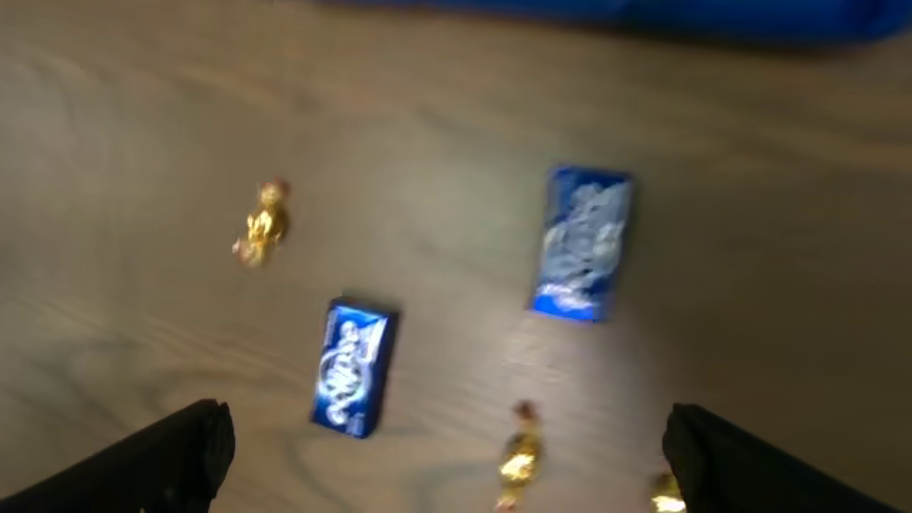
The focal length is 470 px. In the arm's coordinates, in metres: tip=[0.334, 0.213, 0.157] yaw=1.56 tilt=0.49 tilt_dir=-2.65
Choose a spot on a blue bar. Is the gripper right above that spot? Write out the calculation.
Blue bar: at (583, 244)
Where the gripper would land: (532, 298)
Error right in the picture ≈ 0.026 m
Error up in the picture ≈ 0.031 m
Picture right, in the arm's axes = (cos(yaw), sin(yaw)) = (cos(1.56), sin(1.56)) = (0.011, 1.000)
Picture up, in the arm's axes = (-sin(yaw), cos(yaw)) = (-1.000, 0.011)
Move = error right × picture right + error up × picture up = 0.026 × (0.011, 1.000) + 0.031 × (-1.000, 0.011) = (-0.031, 0.026) m
Goal = tip + move = (0.334, 0.213) + (-0.031, 0.026) = (0.303, 0.239) m
Length of the move = √((-0.031)² + 0.026²) = 0.040 m
Lined up (within 0.02 m)? 0.040 ≥ 0.02, so no
